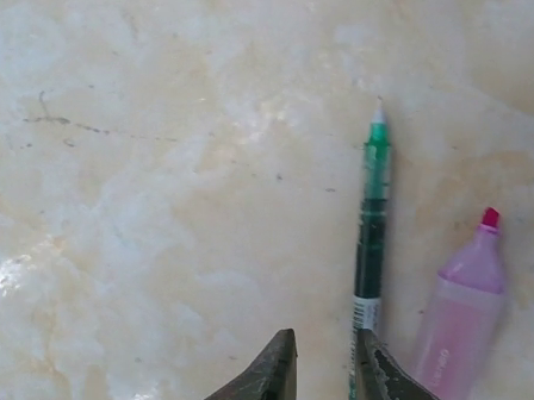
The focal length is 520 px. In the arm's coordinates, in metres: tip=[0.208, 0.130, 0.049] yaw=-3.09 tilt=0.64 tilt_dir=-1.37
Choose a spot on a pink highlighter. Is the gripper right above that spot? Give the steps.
Pink highlighter: at (467, 299)
Going straight down, the gripper lands at: (340, 298)
Gap right in the image: about 0.043 m
Gap up in the image: about 0.006 m
Image right, in the arm's axes = (cos(yaw), sin(yaw)) = (cos(-3.09), sin(-3.09)) = (-0.999, -0.052)
Image up, in the arm's axes = (-sin(yaw), cos(yaw)) = (0.052, -0.999)
Move = gap right * image right + gap up * image up = 0.043 * (-0.999, -0.052) + 0.006 * (0.052, -0.999) = (-0.043, -0.008) m
Goal = tip + move = (0.208, 0.130) + (-0.043, -0.008) = (0.165, 0.122) m
Length of the move = sqrt((-0.043)^2 + (-0.008)^2) = 0.044 m
Lined up (within 0.02 m)? 0.044 >= 0.02, so no
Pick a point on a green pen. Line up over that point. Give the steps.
Green pen: at (376, 145)
Going straight down, the gripper lands at: (340, 298)
Gap right in the image: about 0.013 m
Gap up in the image: about 0.053 m
Image right, in the arm's axes = (cos(yaw), sin(yaw)) = (cos(-3.09), sin(-3.09)) = (-0.999, -0.052)
Image up, in the arm's axes = (-sin(yaw), cos(yaw)) = (0.052, -0.999)
Move = gap right * image right + gap up * image up = 0.013 * (-0.999, -0.052) + 0.053 * (0.052, -0.999) = (-0.010, -0.054) m
Goal = tip + move = (0.208, 0.130) + (-0.010, -0.054) = (0.198, 0.076) m
Length of the move = sqrt((-0.010)^2 + (-0.054)^2) = 0.055 m
Lined up before the move (within 0.02 m)? 0.055 >= 0.02, so no
